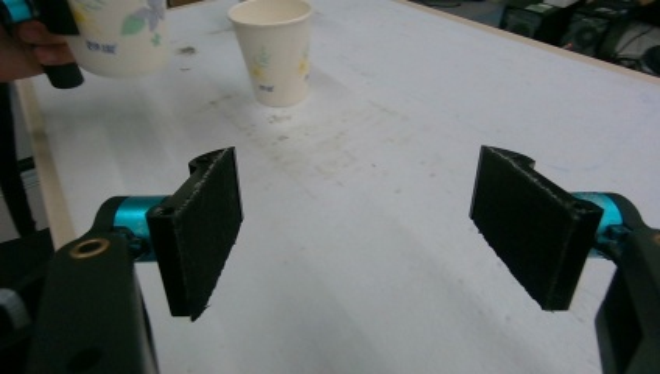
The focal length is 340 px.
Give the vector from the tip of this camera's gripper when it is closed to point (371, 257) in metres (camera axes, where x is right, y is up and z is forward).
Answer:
(0.016, -0.036, 0.091)

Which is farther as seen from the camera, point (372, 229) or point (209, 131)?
point (209, 131)

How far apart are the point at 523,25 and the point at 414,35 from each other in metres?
1.214

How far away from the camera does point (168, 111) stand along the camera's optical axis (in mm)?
327

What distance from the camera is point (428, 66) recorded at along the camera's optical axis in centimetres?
38.0

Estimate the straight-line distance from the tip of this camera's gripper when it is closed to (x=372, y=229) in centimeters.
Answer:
11.0

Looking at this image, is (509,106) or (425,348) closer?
(425,348)

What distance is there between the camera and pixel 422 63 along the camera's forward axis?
0.387m

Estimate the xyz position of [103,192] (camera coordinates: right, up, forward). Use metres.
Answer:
(-0.168, -0.004, 0.249)

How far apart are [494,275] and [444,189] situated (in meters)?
0.071

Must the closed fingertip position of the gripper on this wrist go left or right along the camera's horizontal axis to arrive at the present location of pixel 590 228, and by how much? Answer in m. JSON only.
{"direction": "right", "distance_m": 0.047}

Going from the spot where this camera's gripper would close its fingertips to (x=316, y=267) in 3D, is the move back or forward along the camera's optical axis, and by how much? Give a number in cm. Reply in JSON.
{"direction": "forward", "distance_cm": 8.8}

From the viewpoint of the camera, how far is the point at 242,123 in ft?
1.009

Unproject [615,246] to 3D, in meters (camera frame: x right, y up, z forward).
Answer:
(0.064, -0.014, 0.076)

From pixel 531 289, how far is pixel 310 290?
12.6 cm

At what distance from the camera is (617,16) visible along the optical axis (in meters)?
1.300

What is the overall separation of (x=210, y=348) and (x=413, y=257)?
0.397ft

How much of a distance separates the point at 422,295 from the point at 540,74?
0.308 meters

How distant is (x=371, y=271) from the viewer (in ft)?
0.646

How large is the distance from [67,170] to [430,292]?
28.7cm

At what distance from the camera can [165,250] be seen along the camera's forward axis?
71 mm

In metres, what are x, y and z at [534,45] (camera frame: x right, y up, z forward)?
(0.253, 0.173, 0.414)

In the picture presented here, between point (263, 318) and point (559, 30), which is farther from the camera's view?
point (559, 30)

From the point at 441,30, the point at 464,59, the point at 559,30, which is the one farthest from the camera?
the point at 559,30

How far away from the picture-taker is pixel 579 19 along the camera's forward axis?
1360 millimetres

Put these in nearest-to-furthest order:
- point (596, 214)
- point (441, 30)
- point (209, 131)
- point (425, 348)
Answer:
point (596, 214), point (425, 348), point (209, 131), point (441, 30)

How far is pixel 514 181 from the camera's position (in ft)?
0.301
